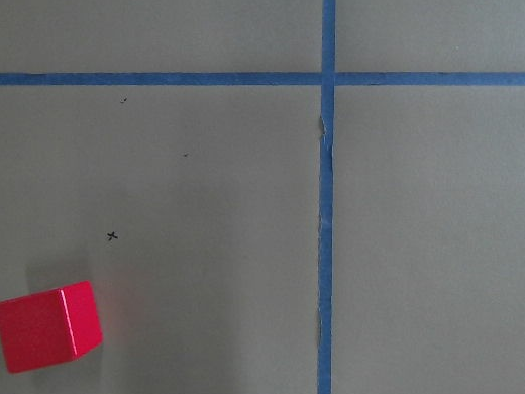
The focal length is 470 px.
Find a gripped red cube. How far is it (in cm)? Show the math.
Location: (49, 326)
Opposite edges: (40, 292), (58, 363)
Apparent size = sqrt((58 - 40)**2 + (363 - 292)**2) = 73 px
Actual size ~ 4.9 cm
Distance = focal length * actual size / apparent size = 470 * 4.9 / 73 = 31.5 cm
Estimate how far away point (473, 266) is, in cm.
35.2
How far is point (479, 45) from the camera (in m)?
0.36
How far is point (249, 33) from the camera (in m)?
0.36
